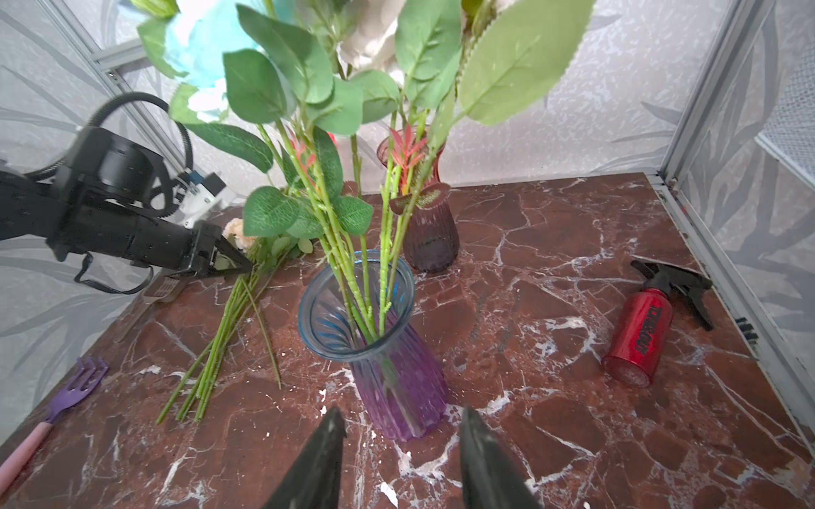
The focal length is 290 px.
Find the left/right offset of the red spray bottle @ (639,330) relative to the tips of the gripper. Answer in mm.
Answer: It comes to 286 millimeters to the right.
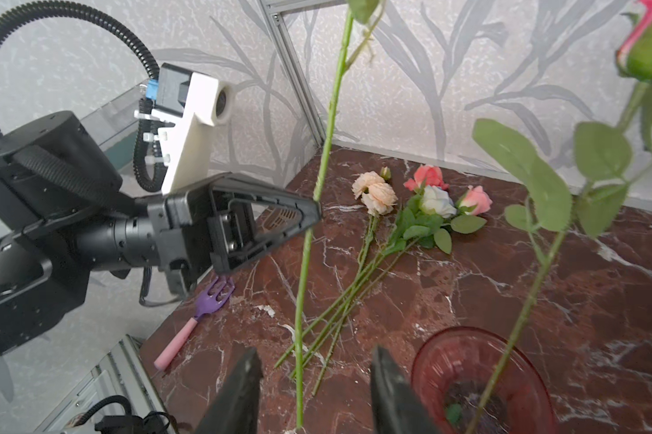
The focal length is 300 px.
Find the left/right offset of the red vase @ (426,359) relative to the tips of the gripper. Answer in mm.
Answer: It comes to 106 millimeters to the right.
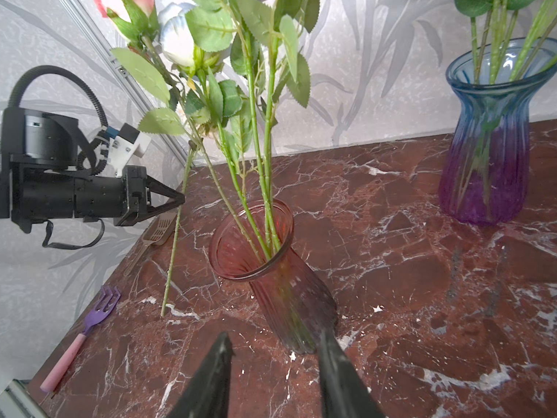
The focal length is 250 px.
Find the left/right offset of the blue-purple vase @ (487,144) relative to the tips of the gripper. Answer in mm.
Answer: It comes to 281 millimeters to the right.
